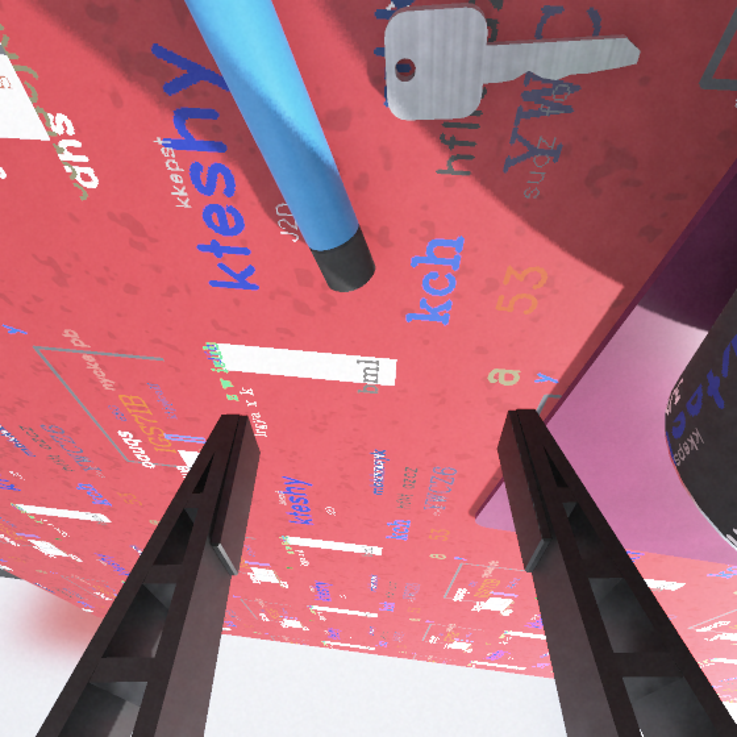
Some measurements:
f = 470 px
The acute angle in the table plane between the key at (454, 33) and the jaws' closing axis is 3 degrees.
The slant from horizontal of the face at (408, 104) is 0 degrees.
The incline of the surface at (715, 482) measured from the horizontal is 74 degrees.
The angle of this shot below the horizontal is 39 degrees.
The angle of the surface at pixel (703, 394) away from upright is 4 degrees.
